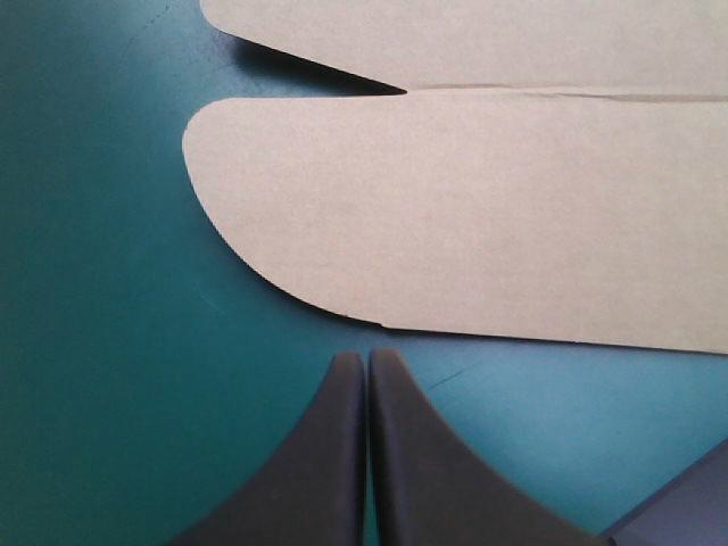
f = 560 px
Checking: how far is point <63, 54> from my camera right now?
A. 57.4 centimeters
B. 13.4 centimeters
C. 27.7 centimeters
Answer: C. 27.7 centimeters
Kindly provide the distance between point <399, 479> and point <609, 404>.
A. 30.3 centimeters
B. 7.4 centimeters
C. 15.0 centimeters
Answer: C. 15.0 centimeters
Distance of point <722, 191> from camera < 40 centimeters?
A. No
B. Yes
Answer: B. Yes
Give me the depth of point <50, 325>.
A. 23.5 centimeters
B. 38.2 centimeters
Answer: A. 23.5 centimeters
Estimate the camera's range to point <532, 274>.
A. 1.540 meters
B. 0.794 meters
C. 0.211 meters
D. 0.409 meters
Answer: C. 0.211 meters
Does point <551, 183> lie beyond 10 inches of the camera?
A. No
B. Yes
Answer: A. No
